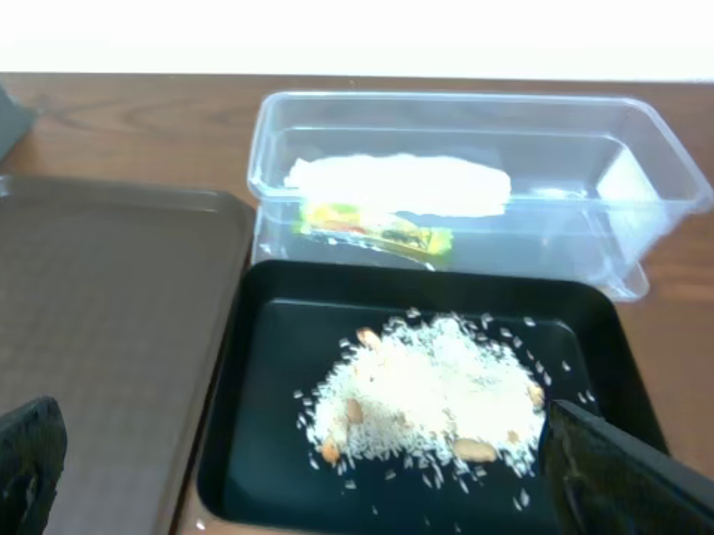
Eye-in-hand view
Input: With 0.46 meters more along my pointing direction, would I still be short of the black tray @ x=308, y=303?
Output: no
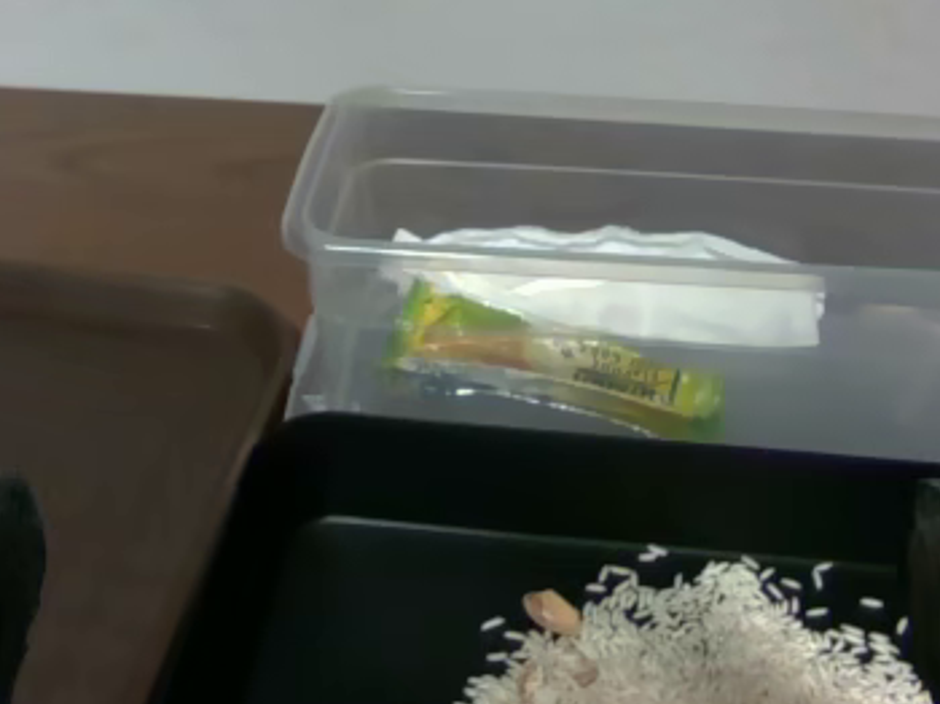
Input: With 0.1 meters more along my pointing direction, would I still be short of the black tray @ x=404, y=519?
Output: yes
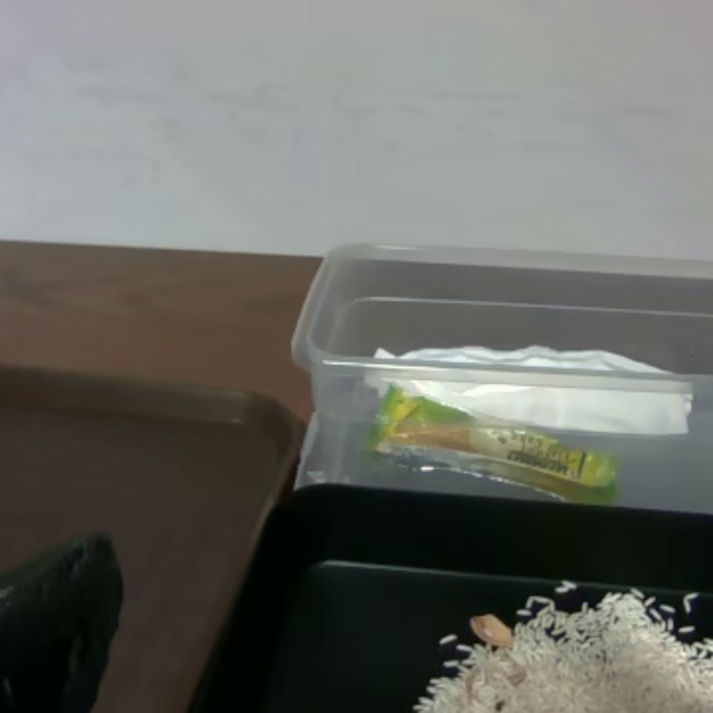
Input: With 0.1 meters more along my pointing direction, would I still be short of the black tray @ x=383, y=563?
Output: yes
